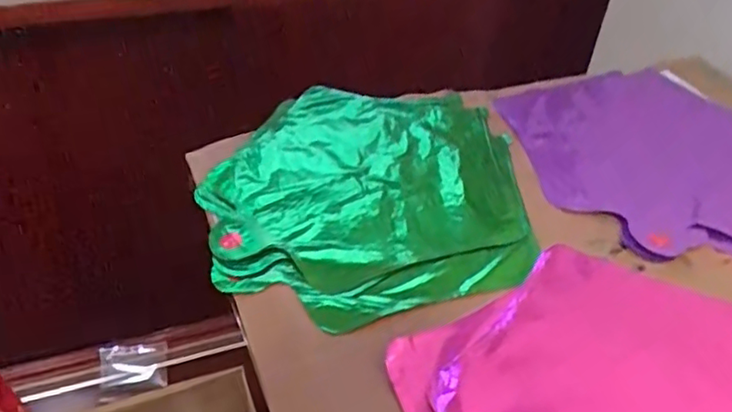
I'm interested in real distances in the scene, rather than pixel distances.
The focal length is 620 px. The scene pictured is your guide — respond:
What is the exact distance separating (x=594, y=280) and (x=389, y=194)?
16.4cm

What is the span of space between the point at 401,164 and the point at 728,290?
258mm

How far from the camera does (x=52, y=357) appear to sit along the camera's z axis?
1183mm

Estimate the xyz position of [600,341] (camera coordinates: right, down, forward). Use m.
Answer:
(0.147, 0.085, 0.387)

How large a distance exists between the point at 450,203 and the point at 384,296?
0.111 m

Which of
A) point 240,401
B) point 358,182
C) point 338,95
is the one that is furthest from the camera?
point 240,401

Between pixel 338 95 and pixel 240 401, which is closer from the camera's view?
pixel 338 95

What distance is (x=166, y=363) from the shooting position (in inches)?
48.24

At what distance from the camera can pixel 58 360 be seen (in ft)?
3.887

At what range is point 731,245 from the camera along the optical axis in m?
0.468

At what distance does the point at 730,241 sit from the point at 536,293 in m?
0.173

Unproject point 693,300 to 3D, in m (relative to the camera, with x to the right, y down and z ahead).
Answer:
(0.224, 0.065, 0.422)

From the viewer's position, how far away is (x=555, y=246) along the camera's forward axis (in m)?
0.446

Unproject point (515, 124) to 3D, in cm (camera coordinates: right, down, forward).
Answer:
(13.9, -7.6, 57.2)

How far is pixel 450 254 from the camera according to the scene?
43.5cm

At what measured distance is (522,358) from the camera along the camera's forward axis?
379mm

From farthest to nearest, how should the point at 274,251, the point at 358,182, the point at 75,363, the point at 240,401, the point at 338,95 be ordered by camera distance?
1. the point at 75,363
2. the point at 240,401
3. the point at 338,95
4. the point at 358,182
5. the point at 274,251

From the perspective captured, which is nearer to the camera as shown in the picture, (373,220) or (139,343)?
(373,220)

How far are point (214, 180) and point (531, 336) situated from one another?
262 mm

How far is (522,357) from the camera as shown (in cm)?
37.9

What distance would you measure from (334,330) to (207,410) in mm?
564

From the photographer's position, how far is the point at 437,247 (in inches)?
17.34
